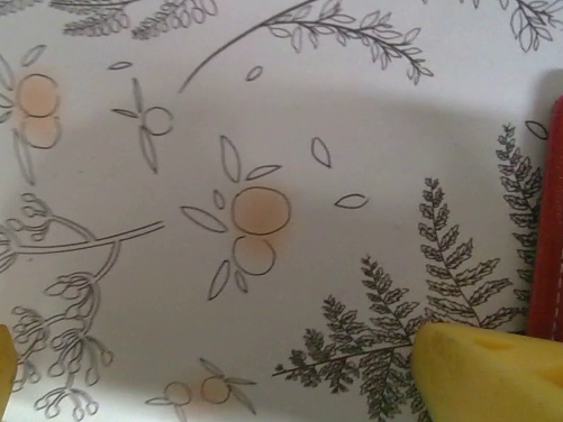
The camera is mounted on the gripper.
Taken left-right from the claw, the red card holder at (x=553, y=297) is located 6 cm right.
